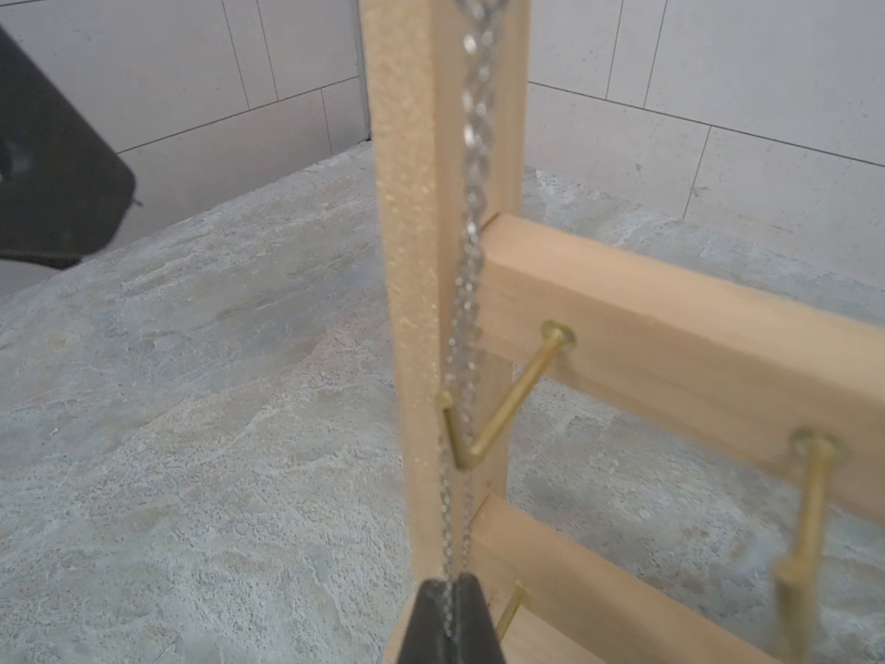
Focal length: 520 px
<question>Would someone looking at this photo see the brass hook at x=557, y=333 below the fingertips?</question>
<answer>no</answer>
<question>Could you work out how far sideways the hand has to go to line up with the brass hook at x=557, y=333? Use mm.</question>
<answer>18 mm right</answer>
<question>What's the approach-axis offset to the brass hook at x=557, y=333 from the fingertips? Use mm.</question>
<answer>15 mm</answer>
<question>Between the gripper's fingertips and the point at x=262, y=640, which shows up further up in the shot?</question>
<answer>the gripper's fingertips</answer>
